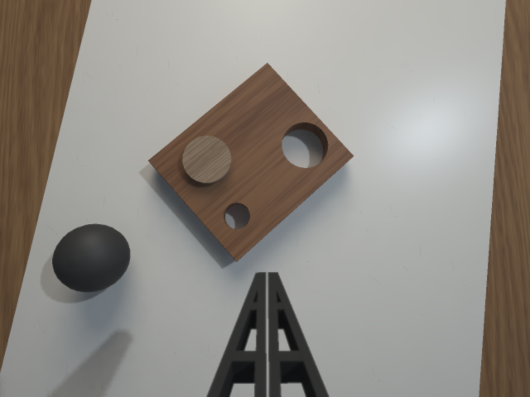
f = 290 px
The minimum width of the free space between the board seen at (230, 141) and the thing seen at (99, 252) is 6cm.
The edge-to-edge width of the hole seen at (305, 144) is 4cm.
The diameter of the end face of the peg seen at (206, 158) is 4cm.
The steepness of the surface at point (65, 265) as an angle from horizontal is 16°.
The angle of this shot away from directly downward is 7°.
